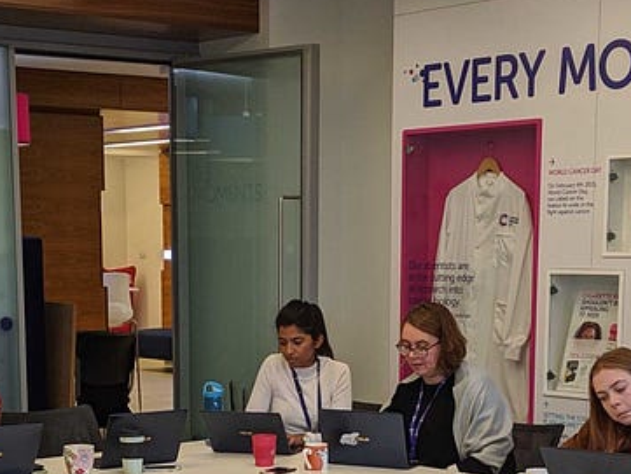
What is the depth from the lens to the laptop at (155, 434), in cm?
492.2
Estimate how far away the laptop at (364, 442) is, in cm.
497.3
